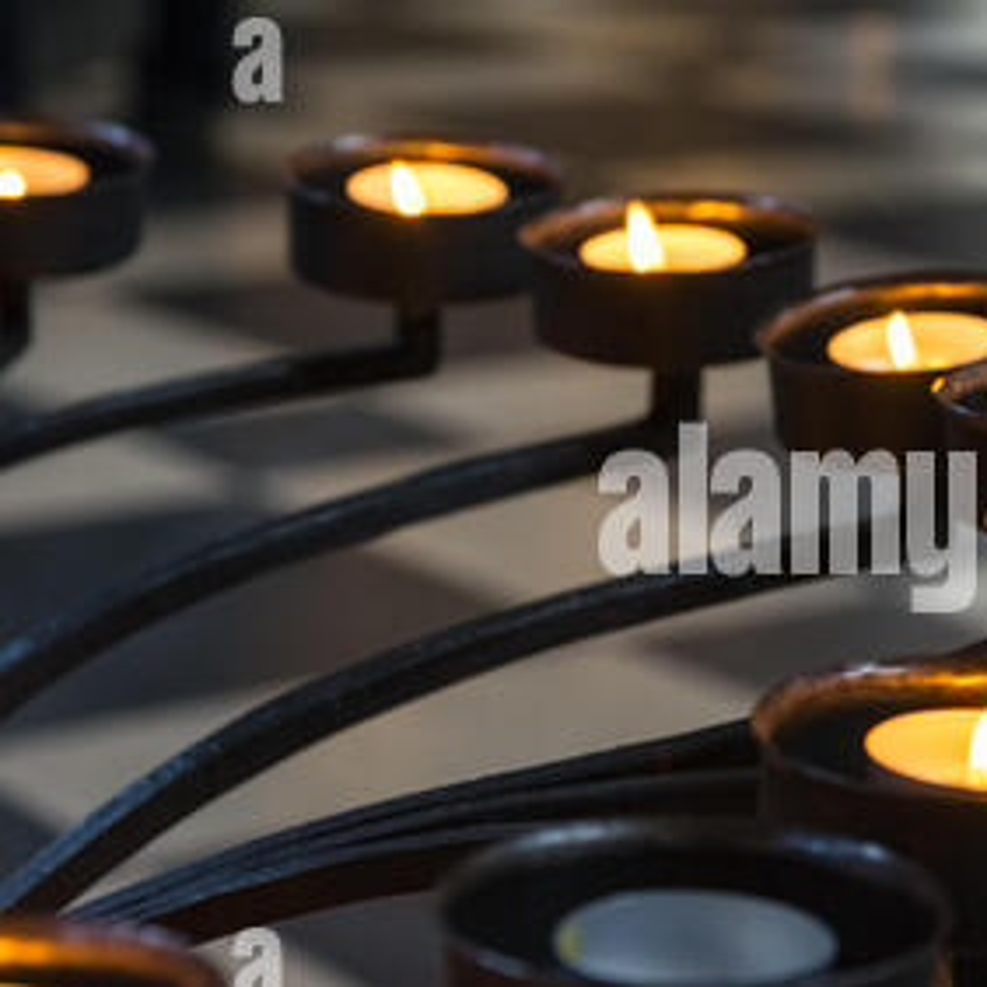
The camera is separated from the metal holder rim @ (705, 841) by 651 mm.
